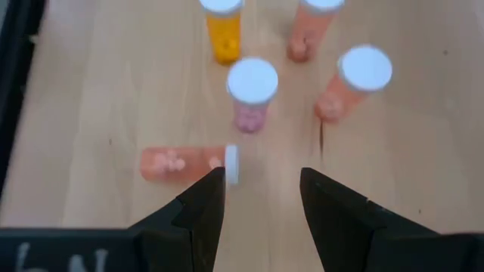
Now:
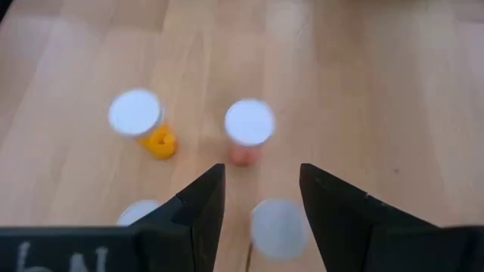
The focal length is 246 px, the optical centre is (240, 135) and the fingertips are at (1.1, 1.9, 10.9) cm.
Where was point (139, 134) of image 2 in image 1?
[213, 10]
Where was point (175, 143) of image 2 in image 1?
[239, 50]
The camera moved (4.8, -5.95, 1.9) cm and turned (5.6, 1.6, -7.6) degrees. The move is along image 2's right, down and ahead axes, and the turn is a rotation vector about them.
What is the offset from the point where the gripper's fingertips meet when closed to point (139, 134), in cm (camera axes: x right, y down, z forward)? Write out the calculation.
In image 1: (213, 10)
Lens distortion: small
Corrected for the turn = (213, 10) rotated by (-5.6, -1.6, 7.6) degrees = (222, 36)
Disparity in y = 36 - 134 = -98 px
Pixels from centre = 36 - 135 = -99 px
Depth = (focal length · move down - pixels from centre · move ahead) / disparity = (246 · (-5.95) - (-99) · 1.9) / (-98) = (-1463.7 - (-188.1)) / (-98) = -1275.6 / (-98) = 13.0 cm
Right of the camera = (x - centre x) · depth / focal length = (139 - 240) · 13.0 / 246 = -5.3 cm
Down from the camera = (y - centre y) · depth / focal length = (134 - 135) · 13.0 / 246 = -0.1 cm
From the fingertips = (right, down, depth) - fingertips = (-5.3, -0.1, 13.0) - (1.1, 1.9, 10.9) = (-6.4, -2.0, 2.1) cm
Between the fingers? no
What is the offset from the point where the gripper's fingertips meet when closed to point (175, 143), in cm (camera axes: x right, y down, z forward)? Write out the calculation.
In image 1: (239, 50)
Lens distortion: small
Corrected for the turn = (239, 50) rotated by (-5.6, -1.6, 7.6) degrees = (242, 76)
Disparity in x = 242 - 175 = 67 px
Pixels from centre = 242 - 240 = 2 px
Depth = (focal length · move right - pixels from centre · move ahead) / disparity = (246 · 4.8 - 2 · 1.9) / 67 = (1180.8 - 3.8) / 67 = 1177 / 67 = 17.6 cm
Right of the camera = (x - centre x) · depth / focal length = (175 - 240) · 17.6 / 246 = -4.7 cm
Down from the camera = (y - centre y) · depth / focal length = (143 - 135) · 17.6 / 246 = 0.6 cm
From the fingertips = (right, down, depth) - fingertips = (-4.7, 0.6, 17.6) - (1.1, 1.9, 10.9) = (-5.8, -1.3, 6.7) cm
Between the fingers? no
